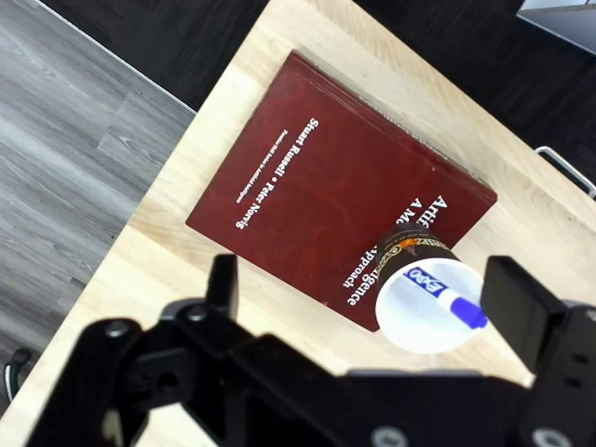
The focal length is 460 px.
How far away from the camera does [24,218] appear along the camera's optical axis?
145.9cm

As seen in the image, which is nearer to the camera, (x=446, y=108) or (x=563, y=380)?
(x=563, y=380)

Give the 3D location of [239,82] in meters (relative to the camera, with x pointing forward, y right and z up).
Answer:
(0.443, -0.057, 0.138)

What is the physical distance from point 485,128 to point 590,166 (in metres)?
1.135

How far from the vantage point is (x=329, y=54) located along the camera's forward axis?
43.2 cm

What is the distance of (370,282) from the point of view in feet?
1.592

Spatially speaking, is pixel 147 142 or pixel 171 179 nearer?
pixel 171 179

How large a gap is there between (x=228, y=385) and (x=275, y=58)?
1.278 feet

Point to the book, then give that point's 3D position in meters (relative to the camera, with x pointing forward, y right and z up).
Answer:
(339, 192), at (0.447, 0.040, 0.030)

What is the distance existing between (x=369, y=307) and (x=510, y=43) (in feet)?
3.483

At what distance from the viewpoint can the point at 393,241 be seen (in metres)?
0.426

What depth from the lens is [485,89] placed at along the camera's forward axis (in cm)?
128.9

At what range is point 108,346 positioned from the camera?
99 mm

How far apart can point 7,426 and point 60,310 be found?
1082mm

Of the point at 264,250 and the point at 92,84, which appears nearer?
the point at 264,250

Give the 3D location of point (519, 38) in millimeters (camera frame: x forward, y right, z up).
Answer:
(1241, 586, 491)

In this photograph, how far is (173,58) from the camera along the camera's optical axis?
1.254m

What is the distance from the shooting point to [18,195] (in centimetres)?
142.9
